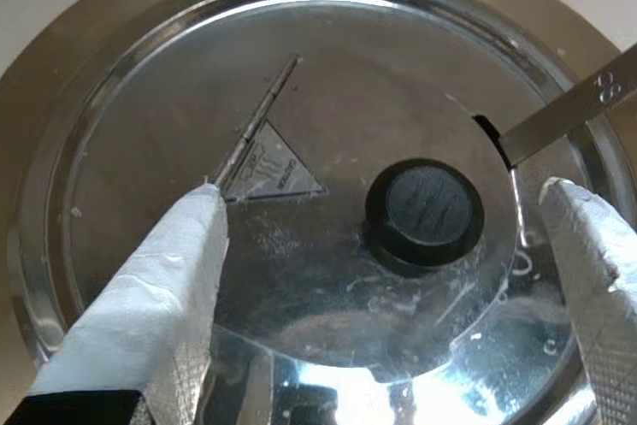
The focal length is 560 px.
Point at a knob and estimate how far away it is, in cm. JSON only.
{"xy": [422, 204], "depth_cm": 19.7}
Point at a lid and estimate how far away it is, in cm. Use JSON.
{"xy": [345, 90], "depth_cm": 24.1}
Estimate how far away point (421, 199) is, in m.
0.198
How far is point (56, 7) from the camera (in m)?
0.250
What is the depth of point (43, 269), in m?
0.200
